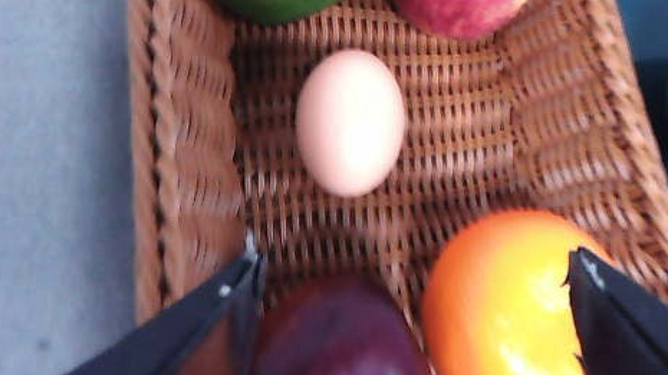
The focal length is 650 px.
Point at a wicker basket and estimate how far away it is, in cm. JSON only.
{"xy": [529, 119], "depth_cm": 30.7}
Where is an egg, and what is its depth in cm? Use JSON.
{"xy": [351, 119], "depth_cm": 25.1}
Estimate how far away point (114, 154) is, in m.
0.267
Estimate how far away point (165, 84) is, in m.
0.219
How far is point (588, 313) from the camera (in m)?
0.113
